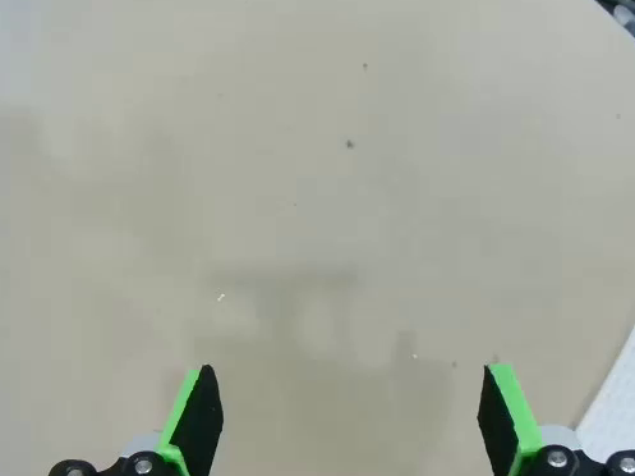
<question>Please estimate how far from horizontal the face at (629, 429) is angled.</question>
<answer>roughly 82 degrees</answer>
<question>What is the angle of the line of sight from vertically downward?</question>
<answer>roughly 10 degrees</answer>
